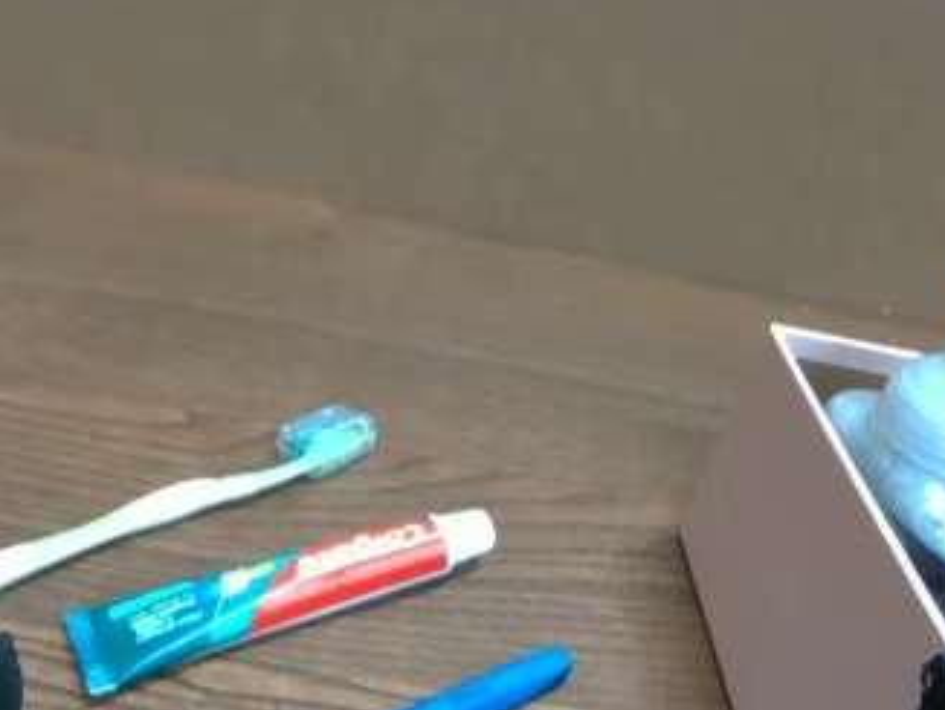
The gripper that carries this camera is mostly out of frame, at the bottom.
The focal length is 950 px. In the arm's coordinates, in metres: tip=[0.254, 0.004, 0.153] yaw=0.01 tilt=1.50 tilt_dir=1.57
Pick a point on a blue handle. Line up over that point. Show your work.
Blue handle: at (502, 688)
Spot straight below the gripper: below the picture
Offset right in the picture ≈ 0.048 m
Offset up in the picture ≈ 0.135 m
Picture right, in the arm's axes = (cos(yaw), sin(yaw)) = (cos(0.01), sin(0.01)) = (1.000, 0.010)
Picture up, in the arm's axes = (-sin(yaw), cos(yaw)) = (-0.010, 1.000)
Move = offset right × picture right + offset up × picture up = 0.048 × (1.000, 0.010) + 0.135 × (-0.010, 1.000) = (0.047, 0.135) m
New position = tip + move = (0.254, 0.004) + (0.047, 0.135) = (0.301, 0.139) m
Length of the move = √(0.047² + 0.135²) = 0.143 m
Lined up already (within 0.02 m)? 0.143 ≥ 0.02, so no
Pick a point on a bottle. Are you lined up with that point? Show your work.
Bottle: at (940, 436)
Spot straight below the gripper: below the picture
Offset right in the picture ≈ 0.150 m
Offset up in the picture ≈ 0.154 m
Picture right, in the arm's axes = (cos(yaw), sin(yaw)) = (cos(0.01), sin(0.01)) = (1.000, 0.010)
Picture up, in the arm's axes = (-sin(yaw), cos(yaw)) = (-0.010, 1.000)
Move = offset right × picture right + offset up × picture up = 0.150 × (1.000, 0.010) + 0.154 × (-0.010, 1.000) = (0.148, 0.155) m
New position = tip + move = (0.254, 0.004) + (0.148, 0.155) = (0.402, 0.159) m
Length of the move = √(0.148² + 0.155²) = 0.214 m
Lined up (within 0.02 m)? 0.214 ≥ 0.02, so no
